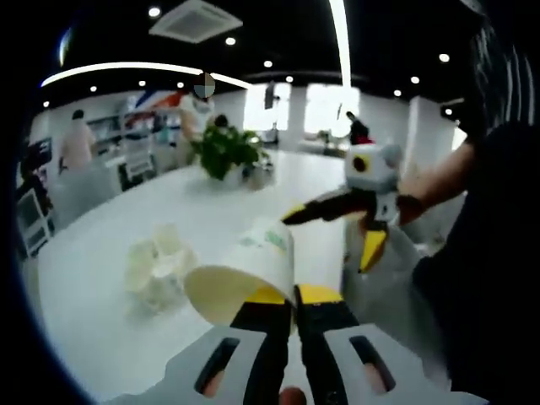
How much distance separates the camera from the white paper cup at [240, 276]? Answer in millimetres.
around 86 millimetres
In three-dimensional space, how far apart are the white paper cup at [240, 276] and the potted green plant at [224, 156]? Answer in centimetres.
around 75.9 centimetres
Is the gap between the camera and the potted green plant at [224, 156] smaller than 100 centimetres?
yes
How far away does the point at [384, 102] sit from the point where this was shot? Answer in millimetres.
around 3693 millimetres
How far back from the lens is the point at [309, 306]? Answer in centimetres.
around 7.9 centimetres
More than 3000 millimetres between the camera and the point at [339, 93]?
yes
